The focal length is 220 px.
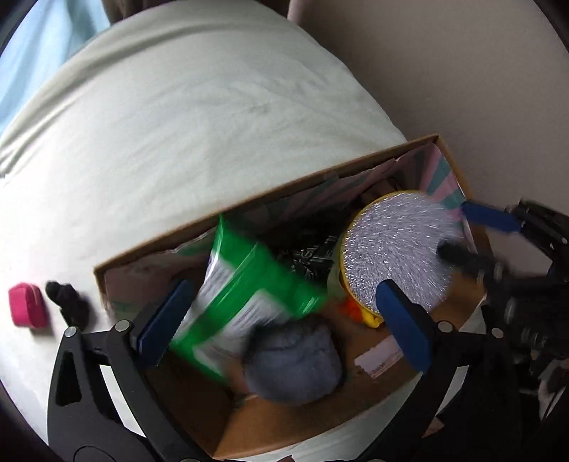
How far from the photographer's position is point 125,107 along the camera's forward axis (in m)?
0.21

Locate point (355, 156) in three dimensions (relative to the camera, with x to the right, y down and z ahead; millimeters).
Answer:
(89, -81, 245)

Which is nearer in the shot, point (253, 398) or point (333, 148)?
point (253, 398)

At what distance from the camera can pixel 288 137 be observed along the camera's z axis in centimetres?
23.8

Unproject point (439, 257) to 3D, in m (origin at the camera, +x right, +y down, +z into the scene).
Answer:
(0.121, 0.026, 0.135)

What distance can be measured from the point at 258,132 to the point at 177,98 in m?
0.12

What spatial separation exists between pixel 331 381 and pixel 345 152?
238 mm

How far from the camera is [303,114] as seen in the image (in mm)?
250

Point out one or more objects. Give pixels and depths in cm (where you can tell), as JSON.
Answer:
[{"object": "cardboard box", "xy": [271, 194], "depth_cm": 12.9}, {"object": "green wipes pack", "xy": [245, 298]}, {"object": "pink block", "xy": [26, 305]}, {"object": "bed", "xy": [199, 106], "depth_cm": 23.1}]

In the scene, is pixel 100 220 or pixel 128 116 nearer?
pixel 100 220

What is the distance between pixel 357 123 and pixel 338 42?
0.27 metres

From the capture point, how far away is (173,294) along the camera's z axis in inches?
3.44

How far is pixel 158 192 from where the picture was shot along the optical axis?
20.0 cm

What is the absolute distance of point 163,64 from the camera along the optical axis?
0.785ft

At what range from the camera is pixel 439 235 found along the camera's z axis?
0.460 feet

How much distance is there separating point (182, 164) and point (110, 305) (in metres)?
0.16

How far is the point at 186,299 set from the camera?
9.8 centimetres

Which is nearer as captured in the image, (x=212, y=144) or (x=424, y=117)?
(x=212, y=144)
